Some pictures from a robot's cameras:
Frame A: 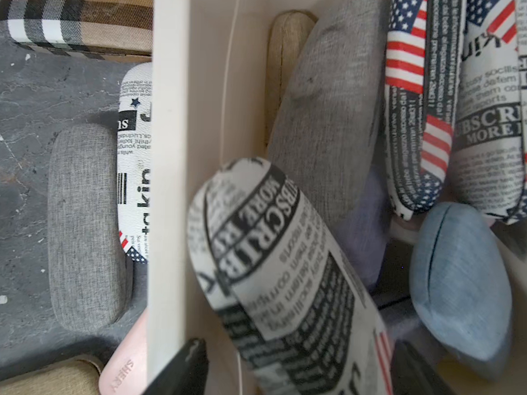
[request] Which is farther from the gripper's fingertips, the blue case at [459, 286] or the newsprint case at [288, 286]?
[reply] the blue case
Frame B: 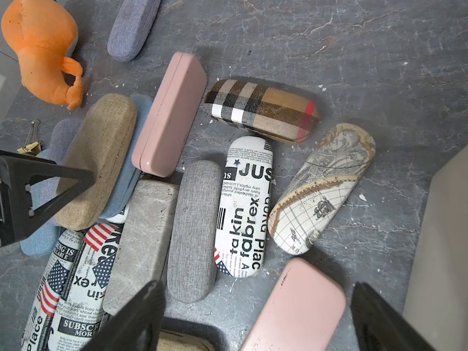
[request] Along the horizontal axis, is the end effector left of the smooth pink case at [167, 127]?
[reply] no
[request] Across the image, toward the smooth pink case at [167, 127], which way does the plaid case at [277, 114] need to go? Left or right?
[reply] left
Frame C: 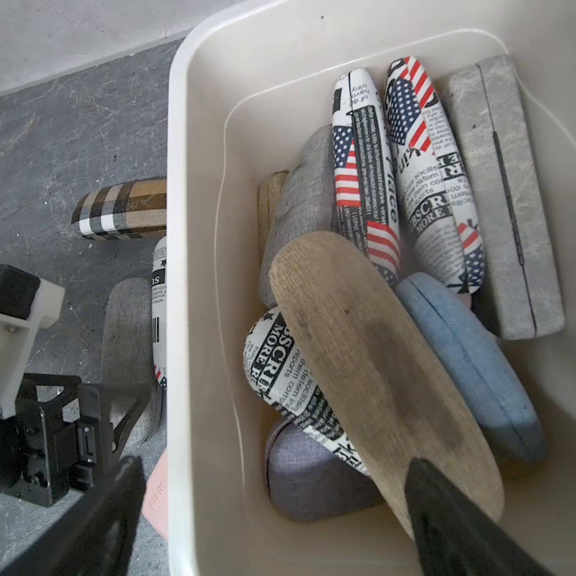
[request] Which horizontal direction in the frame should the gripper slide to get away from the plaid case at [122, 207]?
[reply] right
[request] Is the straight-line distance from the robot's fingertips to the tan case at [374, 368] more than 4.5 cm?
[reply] yes
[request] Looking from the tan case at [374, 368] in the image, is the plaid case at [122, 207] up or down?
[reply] up
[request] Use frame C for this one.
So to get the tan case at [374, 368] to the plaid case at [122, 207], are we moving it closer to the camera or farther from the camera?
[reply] farther
